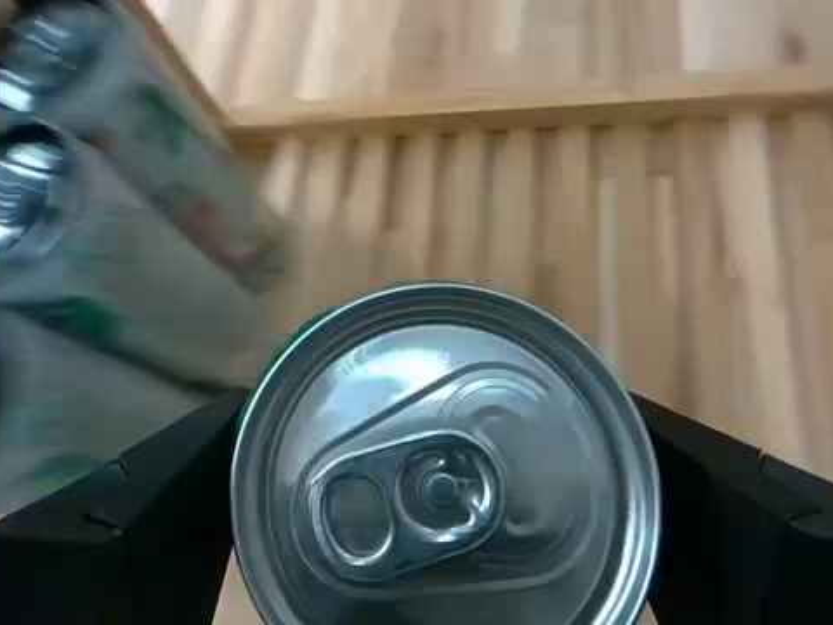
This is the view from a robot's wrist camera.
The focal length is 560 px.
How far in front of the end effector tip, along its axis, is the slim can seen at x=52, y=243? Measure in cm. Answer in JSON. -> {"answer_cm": 5.1}
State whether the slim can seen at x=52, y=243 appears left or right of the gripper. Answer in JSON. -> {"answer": "left"}
